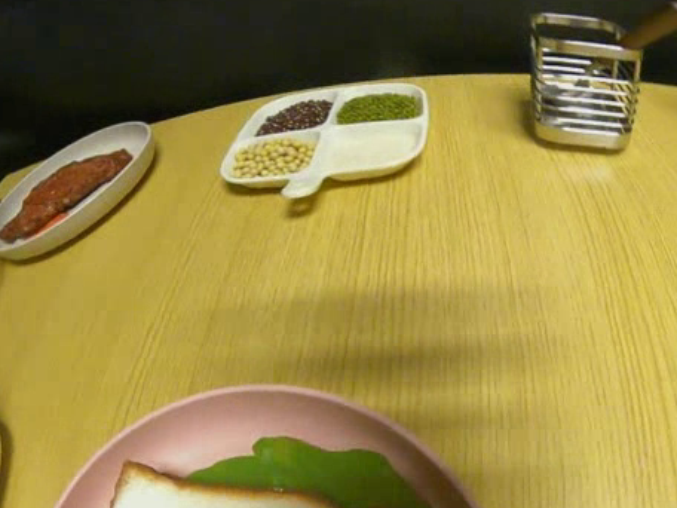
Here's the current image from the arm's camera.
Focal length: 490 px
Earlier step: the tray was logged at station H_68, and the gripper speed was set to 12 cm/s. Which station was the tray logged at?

Station H_68

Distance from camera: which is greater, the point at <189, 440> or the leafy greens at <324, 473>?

point at <189, 440>

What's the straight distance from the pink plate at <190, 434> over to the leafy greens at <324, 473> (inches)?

2.7

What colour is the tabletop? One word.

Yellow

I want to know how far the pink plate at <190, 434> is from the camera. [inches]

7.6

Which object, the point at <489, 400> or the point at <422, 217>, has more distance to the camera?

point at <422, 217>

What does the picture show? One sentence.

It shows a wooden table with a plate of bread and greens, a dish of reddish-brown food, a divided tray of beans and a metal basket.

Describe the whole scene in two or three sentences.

A wooden table holds a pink plate with bread and something green at the front. Farther back are an oval white dish with a reddish-brown piece of food, a divided white tray with beans in three sections, and a metal basket. The background behind the table is dark.

